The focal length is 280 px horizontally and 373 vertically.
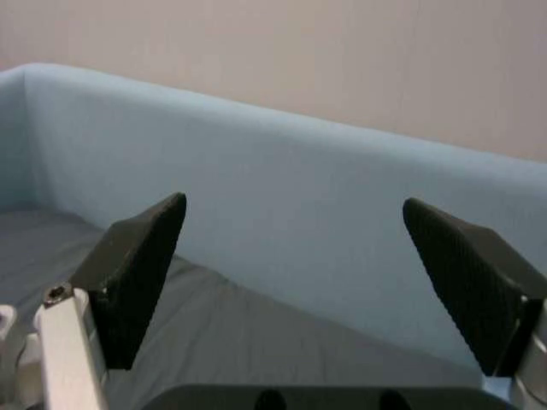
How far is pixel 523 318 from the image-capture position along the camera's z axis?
7.3cm

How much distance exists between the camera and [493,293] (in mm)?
80

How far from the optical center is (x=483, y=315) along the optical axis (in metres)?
0.084

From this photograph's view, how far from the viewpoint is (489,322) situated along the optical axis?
0.082 m

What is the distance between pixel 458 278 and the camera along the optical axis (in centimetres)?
9.4

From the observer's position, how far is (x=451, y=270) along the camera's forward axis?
0.318 feet

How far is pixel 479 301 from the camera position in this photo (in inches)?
3.36

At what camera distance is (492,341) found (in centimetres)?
8.1
